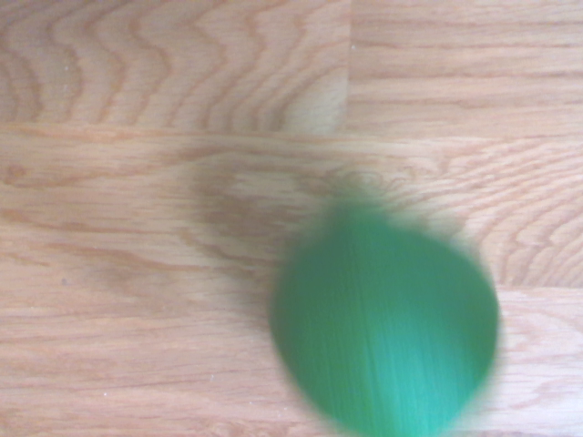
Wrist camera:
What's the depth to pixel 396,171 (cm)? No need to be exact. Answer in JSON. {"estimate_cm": 19}
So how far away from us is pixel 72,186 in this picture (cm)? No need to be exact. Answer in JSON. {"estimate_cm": 19}
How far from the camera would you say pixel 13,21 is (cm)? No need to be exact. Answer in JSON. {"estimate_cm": 19}
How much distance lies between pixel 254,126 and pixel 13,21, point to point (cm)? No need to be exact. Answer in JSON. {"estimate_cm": 9}
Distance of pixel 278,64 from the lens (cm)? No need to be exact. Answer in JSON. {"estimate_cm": 19}
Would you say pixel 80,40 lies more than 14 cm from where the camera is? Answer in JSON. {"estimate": true}
